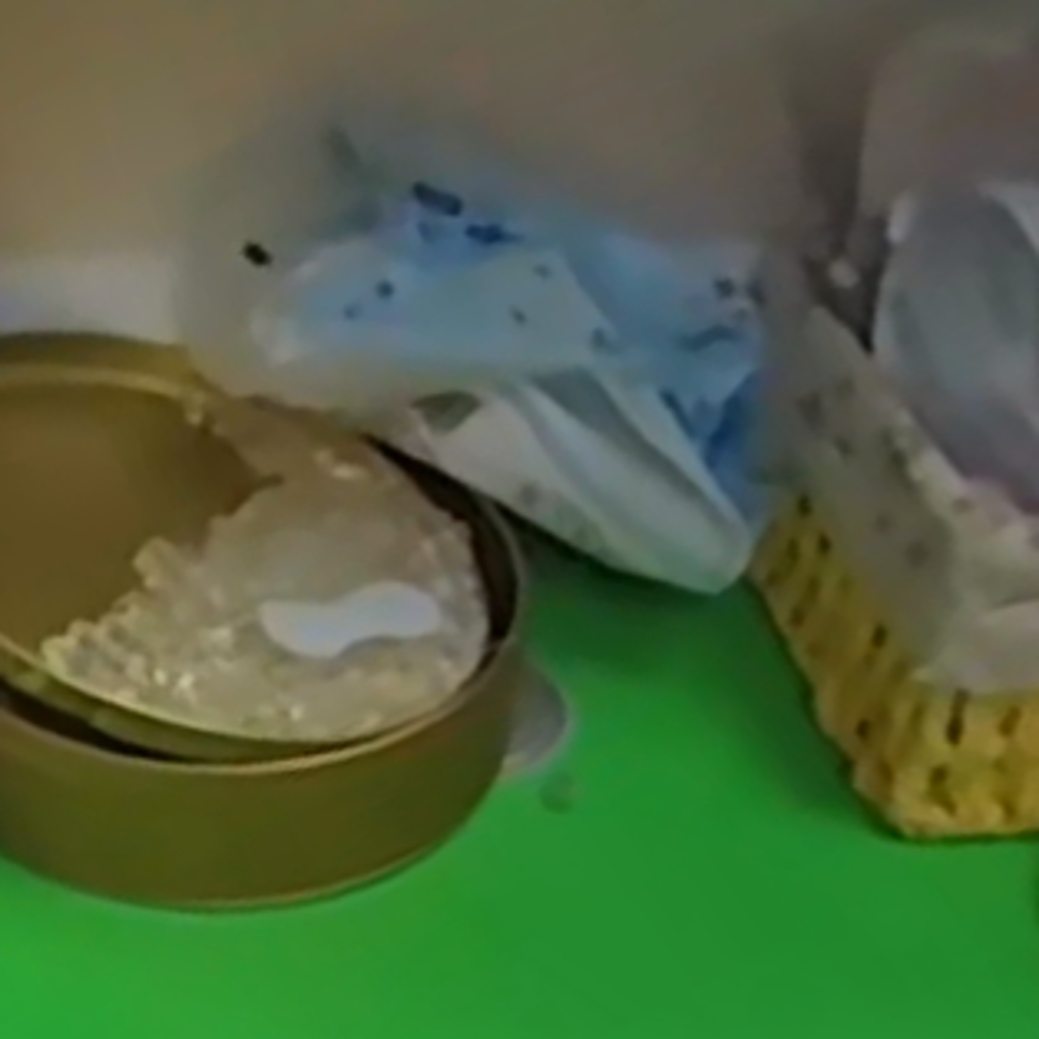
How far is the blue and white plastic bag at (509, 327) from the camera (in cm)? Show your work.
Edge pixels: (185, 236), (762, 433)
Physical span ≈ 16.9 cm
Span in the image = √((762 − 185)² + (433 − 236)²) = 610 px
Focal length ≈ 2220 px
Depth = focal length × physical span ÷ span in the image = 2220 × 16.9 ÷ 610 = 61.5 cm
